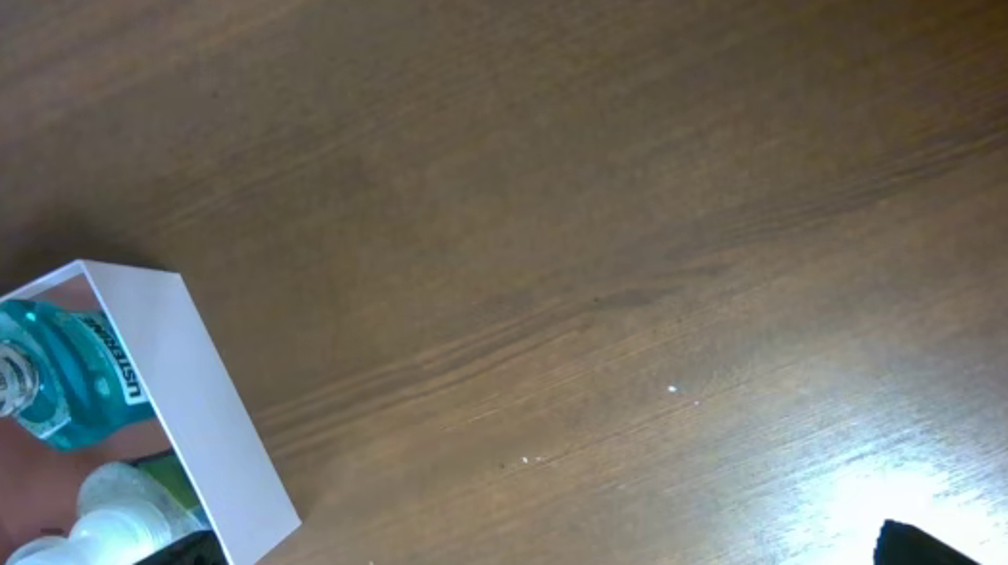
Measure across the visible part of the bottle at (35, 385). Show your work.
True span ≈ 6.1 cm
Edges: (27, 430), (50, 305)
Span in the image = √((50 - 27)² + (430 - 305)²) = 127 px
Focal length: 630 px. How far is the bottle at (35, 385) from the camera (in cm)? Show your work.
Distance from the camera = focal length × true span / span in the image = 630 × 6.1 / 127 = 30.3 cm
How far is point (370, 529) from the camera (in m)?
0.425
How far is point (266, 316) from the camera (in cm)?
42.2
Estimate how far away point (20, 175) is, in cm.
42.5
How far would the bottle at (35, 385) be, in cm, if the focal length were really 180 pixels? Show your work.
Distance from the camera = focal length × true span / span in the image = 180 × 6.1 / 127 = 8.6 cm
